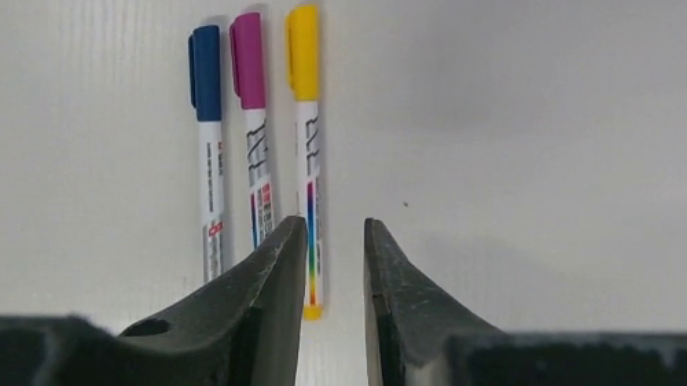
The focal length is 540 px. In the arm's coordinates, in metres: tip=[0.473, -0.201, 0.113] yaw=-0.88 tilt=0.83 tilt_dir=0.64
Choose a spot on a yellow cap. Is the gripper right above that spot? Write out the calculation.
Yellow cap: at (301, 24)
Going straight down, the gripper lands at: (350, 196)
Offset right in the image ≈ -0.022 m
Offset up in the image ≈ 0.078 m
Image right, in the arm's axes = (cos(yaw), sin(yaw)) = (cos(-0.88), sin(-0.88)) = (0.637, -0.771)
Image up, in the arm's axes = (-sin(yaw), cos(yaw)) = (0.771, 0.637)
Move = offset right × image right + offset up × image up = -0.022 × (0.637, -0.771) + 0.078 × (0.771, 0.637) = (0.046, 0.067) m
New position = tip + move = (0.473, -0.201) + (0.046, 0.067) = (0.519, -0.134) m
Length of the move = √(0.046² + 0.067²) = 0.081 m
Lined up (within 0.02 m)? 0.081 ≥ 0.02, so no
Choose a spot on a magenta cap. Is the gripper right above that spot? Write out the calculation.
Magenta cap: at (246, 50)
Going straight down, the gripper lands at: (350, 196)
Offset right in the image ≈ -0.045 m
Offset up in the image ≈ 0.066 m
Image right, in the arm's axes = (cos(yaw), sin(yaw)) = (cos(-0.88), sin(-0.88)) = (0.637, -0.771)
Image up, in the arm's axes = (-sin(yaw), cos(yaw)) = (0.771, 0.637)
Move = offset right × image right + offset up × image up = -0.045 × (0.637, -0.771) + 0.066 × (0.771, 0.637) = (0.022, 0.077) m
New position = tip + move = (0.473, -0.201) + (0.022, 0.077) = (0.495, -0.124) m
Length of the move = √(0.022² + 0.077²) = 0.080 m
Lined up (within 0.02 m)? 0.080 ≥ 0.02, so no
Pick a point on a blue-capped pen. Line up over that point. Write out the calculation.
Blue-capped pen: at (204, 44)
Going straight down, the gripper lands at: (350, 196)
Offset right in the image ≈ -0.063 m
Offset up in the image ≈ 0.068 m
Image right, in the arm's axes = (cos(yaw), sin(yaw)) = (cos(-0.88), sin(-0.88)) = (0.637, -0.771)
Image up, in the arm's axes = (-sin(yaw), cos(yaw)) = (0.771, 0.637)
Move = offset right × image right + offset up × image up = -0.063 × (0.637, -0.771) + 0.068 × (0.771, 0.637) = (0.012, 0.092) m
New position = tip + move = (0.473, -0.201) + (0.012, 0.092) = (0.485, -0.109) m
Length of the move = √(0.012² + 0.092²) = 0.093 m
Lined up to begin with (within 0.02 m)? 0.093 ≥ 0.02, so no
